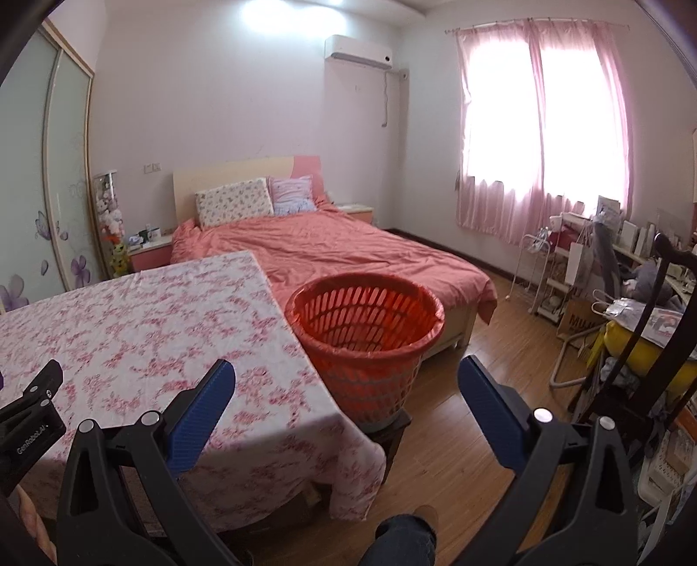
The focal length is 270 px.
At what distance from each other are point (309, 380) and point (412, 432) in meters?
0.87

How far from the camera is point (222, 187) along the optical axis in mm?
2032

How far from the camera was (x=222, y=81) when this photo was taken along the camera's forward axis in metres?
1.76

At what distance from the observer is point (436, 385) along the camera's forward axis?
1.18 metres

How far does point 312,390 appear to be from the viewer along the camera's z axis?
27.8 cm

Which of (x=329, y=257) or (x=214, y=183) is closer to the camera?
(x=329, y=257)

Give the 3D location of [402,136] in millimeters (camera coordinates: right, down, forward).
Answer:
(683, -1856, 2955)

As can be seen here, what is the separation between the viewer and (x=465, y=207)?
247.1 centimetres

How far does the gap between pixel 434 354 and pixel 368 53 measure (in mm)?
3053

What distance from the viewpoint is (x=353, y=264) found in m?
1.30

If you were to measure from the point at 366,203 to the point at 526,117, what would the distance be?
82.51 inches

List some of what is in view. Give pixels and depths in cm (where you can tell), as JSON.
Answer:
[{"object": "salmon cover", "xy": [340, 244], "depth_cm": 158.8}, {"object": "orange plastic basket", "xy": [368, 331], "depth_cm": 62.2}, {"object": "desk", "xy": [629, 253]}]

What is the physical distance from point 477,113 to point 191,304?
2.79 meters

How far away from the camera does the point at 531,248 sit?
167.2cm

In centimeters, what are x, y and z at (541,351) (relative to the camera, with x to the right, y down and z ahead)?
(121.6, 41.8, 133.2)

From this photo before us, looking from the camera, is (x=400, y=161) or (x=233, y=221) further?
(x=400, y=161)

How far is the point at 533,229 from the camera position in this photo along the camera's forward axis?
184.9cm

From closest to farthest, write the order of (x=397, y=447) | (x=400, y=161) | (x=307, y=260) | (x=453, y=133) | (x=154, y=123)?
1. (x=397, y=447)
2. (x=307, y=260)
3. (x=154, y=123)
4. (x=453, y=133)
5. (x=400, y=161)
